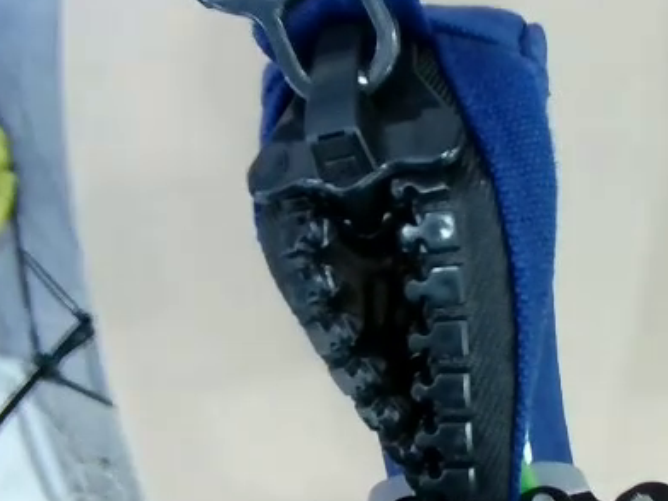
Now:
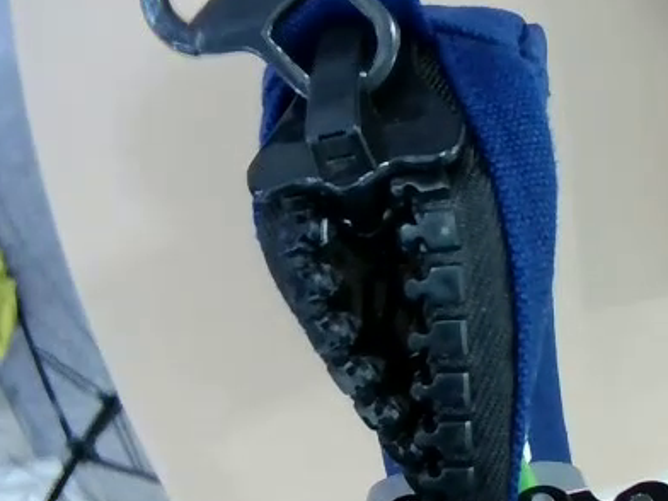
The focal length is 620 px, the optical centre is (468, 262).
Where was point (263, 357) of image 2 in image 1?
[275, 369]
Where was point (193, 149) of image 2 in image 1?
[250, 132]
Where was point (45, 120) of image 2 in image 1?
[86, 56]
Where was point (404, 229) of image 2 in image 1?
moved
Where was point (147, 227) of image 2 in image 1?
[178, 205]
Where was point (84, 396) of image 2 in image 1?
[60, 308]
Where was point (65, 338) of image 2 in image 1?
[53, 244]
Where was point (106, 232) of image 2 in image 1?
[130, 199]
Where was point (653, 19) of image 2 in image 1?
out of view
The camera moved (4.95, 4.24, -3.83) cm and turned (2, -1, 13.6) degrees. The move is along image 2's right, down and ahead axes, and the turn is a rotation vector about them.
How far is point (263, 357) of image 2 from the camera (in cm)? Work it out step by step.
Match in image 1: (275, 369)
Lens distortion: too large to triangulate
Depth by eye ≈ 42.7 cm
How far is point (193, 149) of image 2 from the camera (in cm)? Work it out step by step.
Match in image 1: (250, 132)
Lens distortion: too large to triangulate
Depth by eye ≈ 37.1 cm
